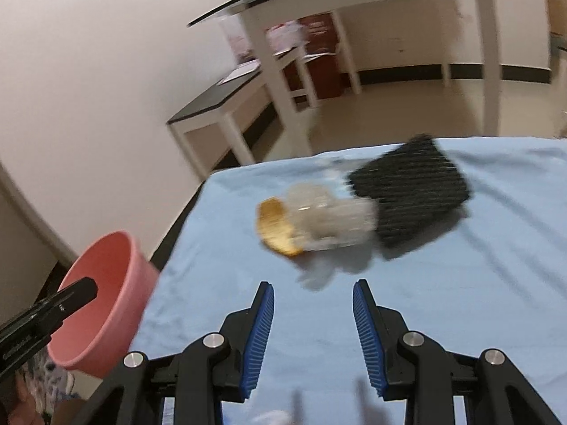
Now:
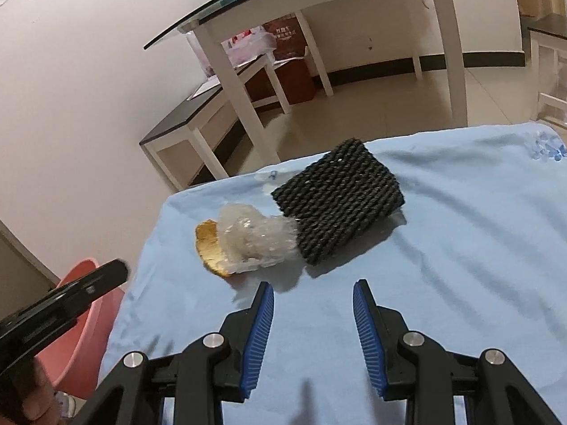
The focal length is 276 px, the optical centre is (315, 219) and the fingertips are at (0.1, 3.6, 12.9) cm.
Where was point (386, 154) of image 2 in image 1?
[449, 152]
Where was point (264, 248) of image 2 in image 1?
[344, 228]
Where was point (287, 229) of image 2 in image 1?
[367, 212]
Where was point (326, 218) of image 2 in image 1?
[403, 204]
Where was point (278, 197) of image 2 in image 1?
[355, 180]
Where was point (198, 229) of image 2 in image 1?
[261, 205]
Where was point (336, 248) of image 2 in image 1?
[412, 233]
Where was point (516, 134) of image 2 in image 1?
[559, 148]
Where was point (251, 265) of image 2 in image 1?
[326, 244]
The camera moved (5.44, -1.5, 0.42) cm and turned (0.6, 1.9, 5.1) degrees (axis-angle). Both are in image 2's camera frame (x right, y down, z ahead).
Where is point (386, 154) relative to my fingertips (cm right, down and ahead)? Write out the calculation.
Match in image 1: (449, 152)
Lens distortion: too large to triangulate
Depth: about 26.0 cm
Right of the camera: about 7.0 cm
Down from the camera: about -6.4 cm
From the fingertips = (right, down, depth) - fingertips = (7.0, -6.4, 26.0) - (0.1, 3.6, 12.9) = (6.9, -10.0, 13.1) cm
Between the fingers? no
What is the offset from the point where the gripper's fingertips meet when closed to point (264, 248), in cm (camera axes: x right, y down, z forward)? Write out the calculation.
Match in image 1: (344, 228)
Lens distortion: small
Corrected for the turn = (344, 228) rotated by (-0.6, -1.9, -5.1) degrees = (336, 229)
Disparity in x = 336 - 264 = 72 px
Pixels from centre = 336 - 315 = 21 px
Depth = (focal length * move right - pixels from centre * move ahead) / disparity = (276 * 5.44 - 21 * 0.42) / 72 = (1501.44 - 8.82) / 72 = 1492.62 / 72 = 20.7 cm
Right of the camera = (x - centre x) * depth / focal length = (264 - 315) * 20.7 / 276 = -3.8 cm
Down from the camera = (y - centre y) * depth / focal length = (248 - 219) * 20.7 / 276 = 2.2 cm
From the fingertips = (right, down, depth) - fingertips = (-3.8, 2.2, 20.7) - (0.1, 3.6, 12.9) = (-3.9, -1.4, 7.8) cm
Between the fingers? no
